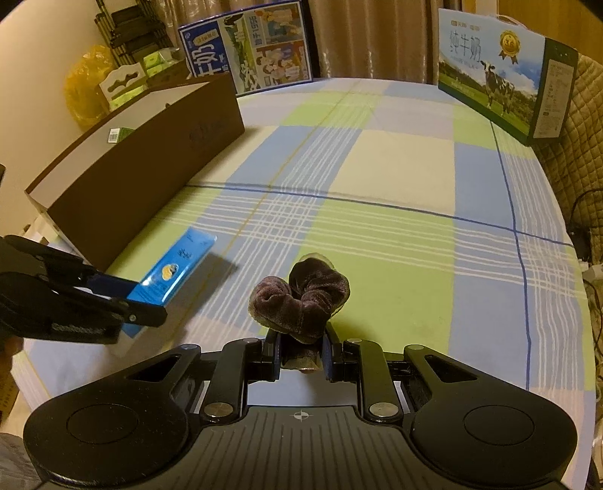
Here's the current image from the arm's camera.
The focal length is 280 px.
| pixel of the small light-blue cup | can't see any small light-blue cup |
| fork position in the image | not in the image |
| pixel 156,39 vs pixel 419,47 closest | pixel 419,47 |
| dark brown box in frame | yes |
